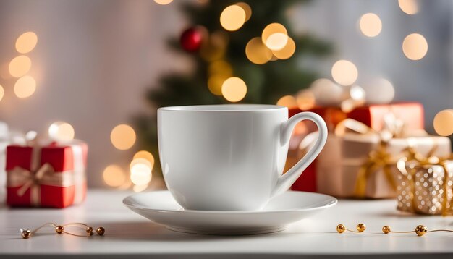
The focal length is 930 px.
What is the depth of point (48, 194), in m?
0.79
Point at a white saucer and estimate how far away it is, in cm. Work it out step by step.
Position in the image: (229, 220)
Edges: (126, 205), (336, 202)
Span in the image = √((336 − 126)² + (205 − 202)²) = 210 px
Actual span ≈ 14.6 cm
Distance = focal length × actual span ÷ span in the image = 930 × 14.6 ÷ 210 = 64.7 cm
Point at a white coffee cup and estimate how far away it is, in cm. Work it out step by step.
Position in the image: (230, 153)
Edges: (161, 159), (323, 146)
Span in the image = √((323 − 161)² + (159 − 146)²) = 163 px
Actual span ≈ 11.6 cm
Distance = focal length × actual span ÷ span in the image = 930 × 11.6 ÷ 163 = 66.2 cm
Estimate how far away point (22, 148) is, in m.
0.80
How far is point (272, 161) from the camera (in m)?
0.67
